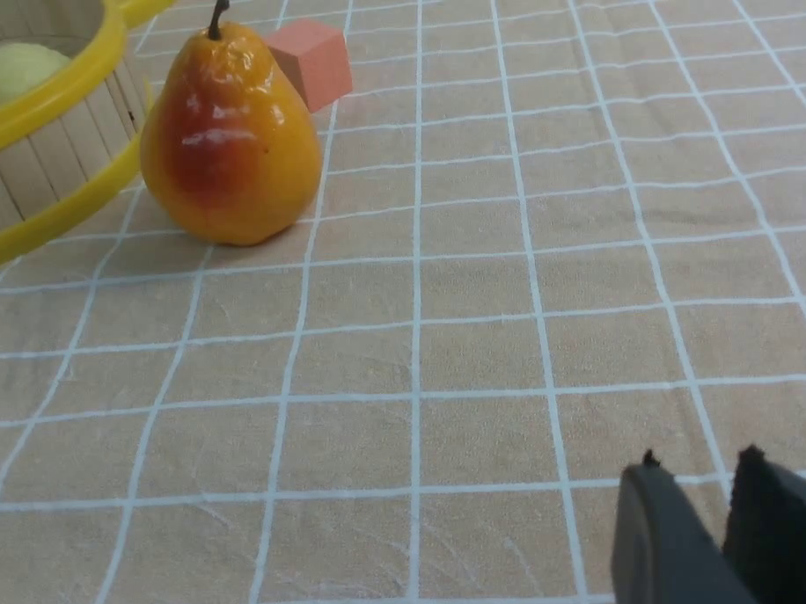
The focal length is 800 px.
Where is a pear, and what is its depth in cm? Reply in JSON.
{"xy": [230, 155], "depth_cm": 32.2}
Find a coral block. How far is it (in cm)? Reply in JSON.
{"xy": [309, 42], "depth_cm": 42.9}
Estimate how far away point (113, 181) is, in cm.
40.8
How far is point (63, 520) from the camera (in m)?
0.27
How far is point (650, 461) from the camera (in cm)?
24.7
